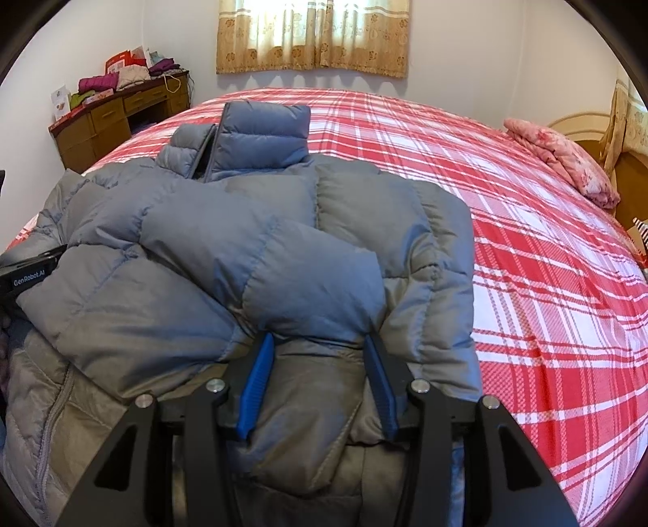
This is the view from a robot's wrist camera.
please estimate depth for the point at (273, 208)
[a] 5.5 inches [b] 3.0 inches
[a]
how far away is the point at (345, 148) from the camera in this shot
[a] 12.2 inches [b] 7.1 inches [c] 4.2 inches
[a]
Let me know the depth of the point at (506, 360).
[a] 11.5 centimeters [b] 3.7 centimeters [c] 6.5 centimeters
[a]
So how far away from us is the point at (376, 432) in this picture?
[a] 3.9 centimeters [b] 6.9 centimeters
[b]
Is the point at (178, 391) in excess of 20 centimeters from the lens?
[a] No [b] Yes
[a]
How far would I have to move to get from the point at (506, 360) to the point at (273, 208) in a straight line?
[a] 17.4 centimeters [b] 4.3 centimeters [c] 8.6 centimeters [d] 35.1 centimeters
[a]
